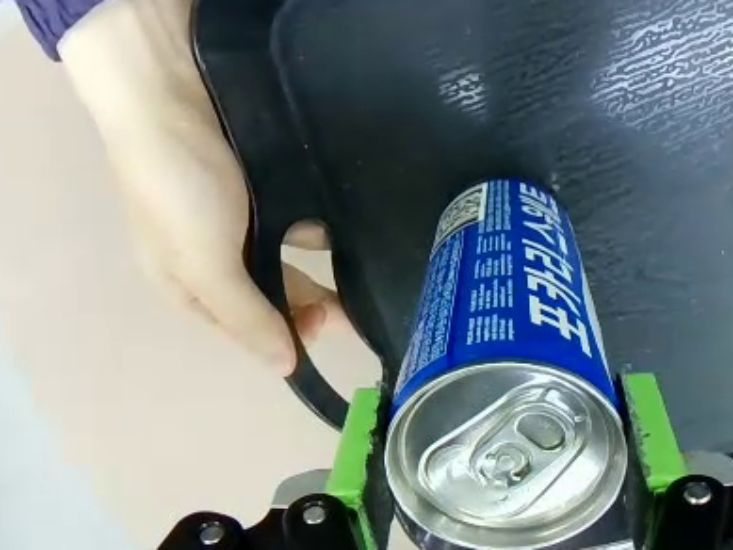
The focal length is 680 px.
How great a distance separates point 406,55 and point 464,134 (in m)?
0.04

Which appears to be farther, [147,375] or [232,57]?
[147,375]

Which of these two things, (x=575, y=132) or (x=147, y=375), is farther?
(x=147, y=375)

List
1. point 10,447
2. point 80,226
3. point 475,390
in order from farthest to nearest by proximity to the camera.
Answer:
point 10,447 → point 80,226 → point 475,390

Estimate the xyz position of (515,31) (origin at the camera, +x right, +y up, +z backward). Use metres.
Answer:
(0.054, 0.090, -0.236)

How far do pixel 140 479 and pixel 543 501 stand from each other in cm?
58.6

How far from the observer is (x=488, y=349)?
13.0 centimetres

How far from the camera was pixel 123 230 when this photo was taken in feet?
1.66

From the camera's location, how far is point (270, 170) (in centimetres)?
26.2

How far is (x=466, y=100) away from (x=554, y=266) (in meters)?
0.10

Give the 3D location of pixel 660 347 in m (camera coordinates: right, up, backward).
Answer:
(0.132, -0.034, -0.287)

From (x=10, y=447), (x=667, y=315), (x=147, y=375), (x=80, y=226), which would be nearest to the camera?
(x=667, y=315)

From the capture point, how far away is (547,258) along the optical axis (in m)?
0.17

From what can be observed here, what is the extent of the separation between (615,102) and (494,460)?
16.4 cm

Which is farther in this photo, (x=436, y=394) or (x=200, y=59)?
(x=200, y=59)

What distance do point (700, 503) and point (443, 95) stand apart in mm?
191

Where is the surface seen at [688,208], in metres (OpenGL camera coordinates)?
(0.130, 0.026, -0.253)

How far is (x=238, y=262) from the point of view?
243 mm

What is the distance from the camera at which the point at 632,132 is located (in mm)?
244

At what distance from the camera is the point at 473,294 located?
0.15 m

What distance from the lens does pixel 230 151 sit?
0.785 feet

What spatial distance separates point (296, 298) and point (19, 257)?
14.86 inches

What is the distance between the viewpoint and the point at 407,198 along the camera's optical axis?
0.28 m
